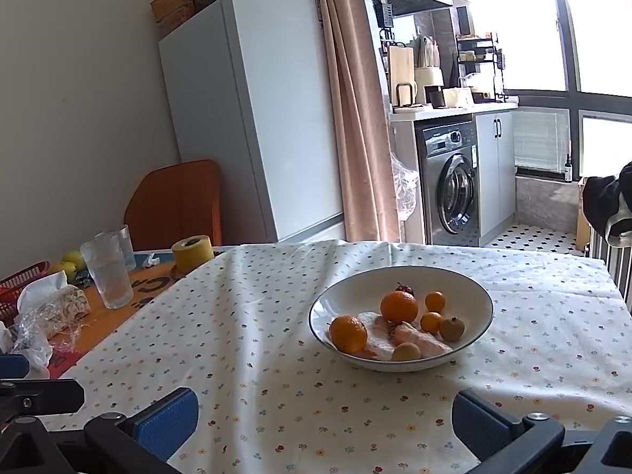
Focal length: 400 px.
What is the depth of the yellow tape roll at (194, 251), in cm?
77.0
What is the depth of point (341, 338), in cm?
38.0
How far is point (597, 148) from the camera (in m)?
2.10
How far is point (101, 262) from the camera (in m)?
0.60
